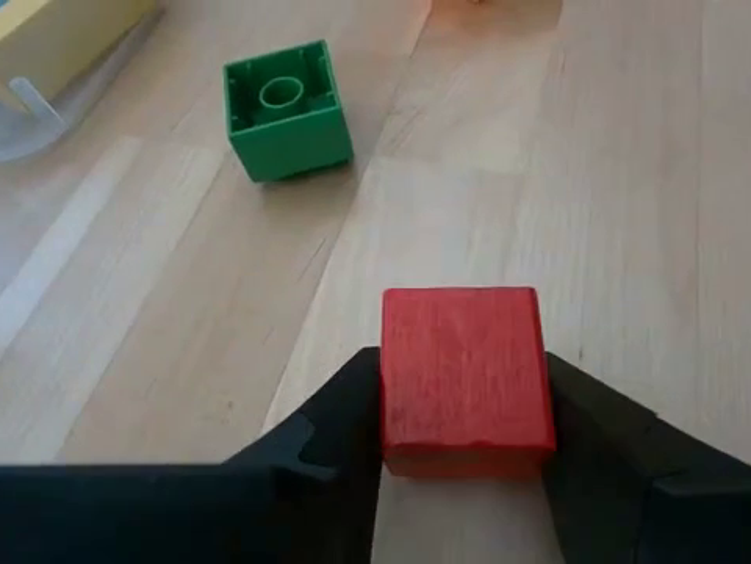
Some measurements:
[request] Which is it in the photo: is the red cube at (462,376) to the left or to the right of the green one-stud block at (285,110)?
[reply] Right
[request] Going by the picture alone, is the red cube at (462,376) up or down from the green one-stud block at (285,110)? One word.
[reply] Down
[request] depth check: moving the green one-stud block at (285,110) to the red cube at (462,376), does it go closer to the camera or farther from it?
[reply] Closer
